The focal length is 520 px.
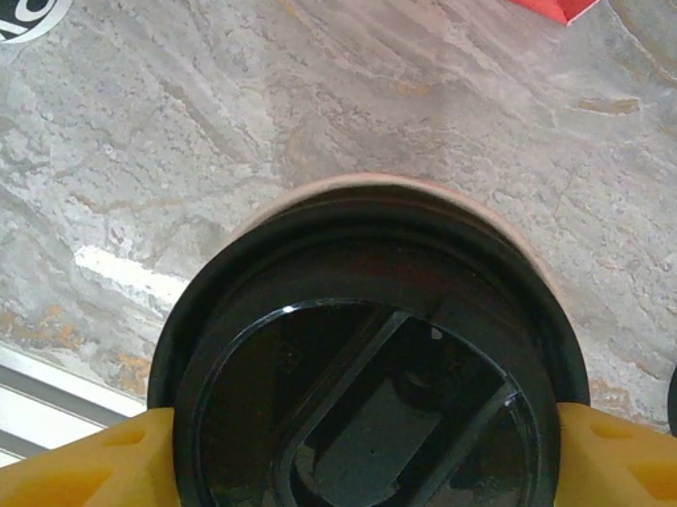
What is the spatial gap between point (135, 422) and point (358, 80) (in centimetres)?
16.0

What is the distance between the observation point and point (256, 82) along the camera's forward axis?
0.210 metres

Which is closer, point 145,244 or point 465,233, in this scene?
point 465,233

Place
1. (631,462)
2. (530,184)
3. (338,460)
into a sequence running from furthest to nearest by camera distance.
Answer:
(530,184) → (338,460) → (631,462)

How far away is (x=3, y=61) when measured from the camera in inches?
8.42

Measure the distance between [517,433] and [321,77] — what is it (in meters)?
0.163

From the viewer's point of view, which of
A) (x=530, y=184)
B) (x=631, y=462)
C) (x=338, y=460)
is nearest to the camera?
(x=631, y=462)

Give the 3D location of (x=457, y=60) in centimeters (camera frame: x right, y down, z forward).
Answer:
(4.8, -7.8, 20.4)

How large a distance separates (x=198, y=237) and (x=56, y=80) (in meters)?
0.086

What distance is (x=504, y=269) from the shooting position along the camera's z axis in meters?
0.096

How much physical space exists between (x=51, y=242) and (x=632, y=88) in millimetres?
251

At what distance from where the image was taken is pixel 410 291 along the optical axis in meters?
0.082

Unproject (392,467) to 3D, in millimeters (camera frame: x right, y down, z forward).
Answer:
(10, 37, 90)

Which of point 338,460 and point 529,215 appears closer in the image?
point 338,460

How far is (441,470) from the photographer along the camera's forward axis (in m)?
0.089

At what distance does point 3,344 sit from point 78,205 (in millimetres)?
73

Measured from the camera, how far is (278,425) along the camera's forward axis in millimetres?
91

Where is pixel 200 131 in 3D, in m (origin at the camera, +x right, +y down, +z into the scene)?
(-0.056, -0.050, 0.214)

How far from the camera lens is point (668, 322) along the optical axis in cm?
21.6

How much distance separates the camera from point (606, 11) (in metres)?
0.197

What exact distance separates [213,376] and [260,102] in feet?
0.479

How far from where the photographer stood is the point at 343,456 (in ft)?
0.296

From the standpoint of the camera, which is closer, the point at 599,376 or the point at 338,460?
the point at 338,460
